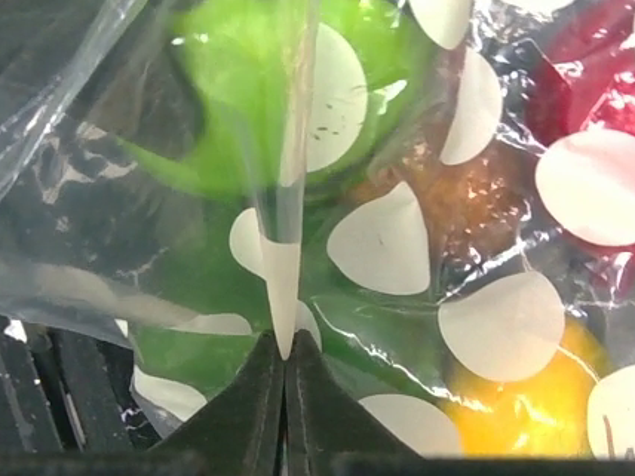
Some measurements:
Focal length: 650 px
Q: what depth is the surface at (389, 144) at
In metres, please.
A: Roughly 0.165 m
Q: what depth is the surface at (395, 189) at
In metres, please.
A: Roughly 0.165 m
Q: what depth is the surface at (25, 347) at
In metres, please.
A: Roughly 0.282 m
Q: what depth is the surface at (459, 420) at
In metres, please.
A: Roughly 0.164 m
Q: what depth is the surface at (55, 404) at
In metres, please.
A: Roughly 0.279 m
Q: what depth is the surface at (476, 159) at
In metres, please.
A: Roughly 0.167 m
